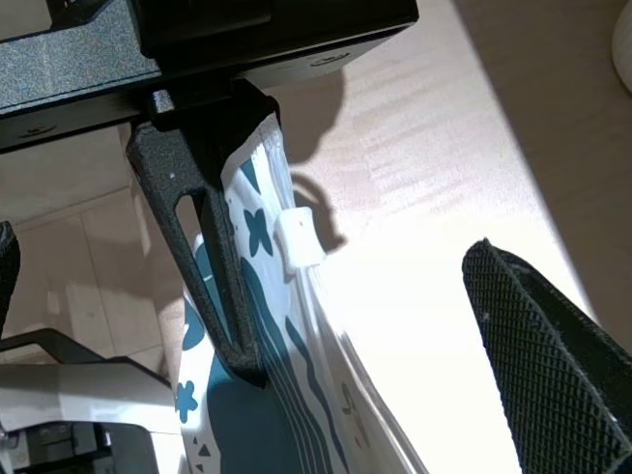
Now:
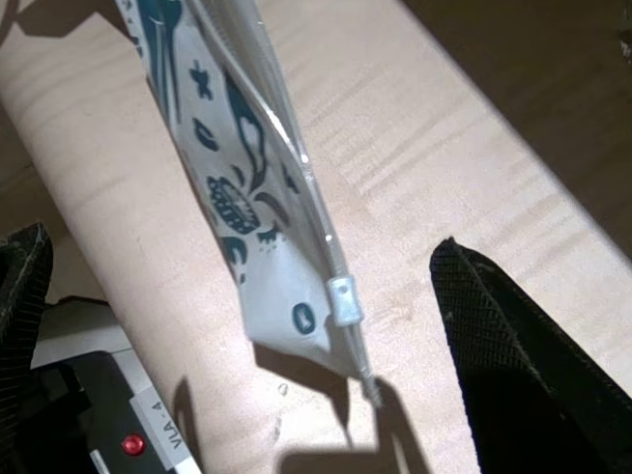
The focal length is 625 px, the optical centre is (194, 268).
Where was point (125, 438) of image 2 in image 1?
out of view
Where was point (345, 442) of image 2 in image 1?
out of view
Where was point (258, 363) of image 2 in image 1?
out of view
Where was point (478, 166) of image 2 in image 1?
out of view
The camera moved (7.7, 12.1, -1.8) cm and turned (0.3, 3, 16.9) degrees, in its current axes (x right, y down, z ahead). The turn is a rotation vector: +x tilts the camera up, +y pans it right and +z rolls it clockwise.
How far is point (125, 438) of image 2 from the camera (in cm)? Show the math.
Match in image 1: out of view, so can't triangulate
Estimated depth ≈ 81.1 cm
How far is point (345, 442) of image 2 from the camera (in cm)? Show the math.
Match in image 1: out of view, so can't triangulate
Estimated depth ≈ 26.8 cm
